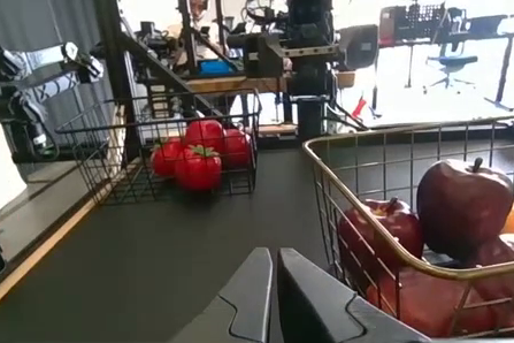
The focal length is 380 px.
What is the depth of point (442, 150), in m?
0.644
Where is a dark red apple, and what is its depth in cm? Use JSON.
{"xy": [466, 195], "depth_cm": 28.4}
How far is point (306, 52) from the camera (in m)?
0.527
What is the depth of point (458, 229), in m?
0.290
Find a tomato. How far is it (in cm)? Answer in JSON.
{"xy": [199, 162], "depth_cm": 55.6}
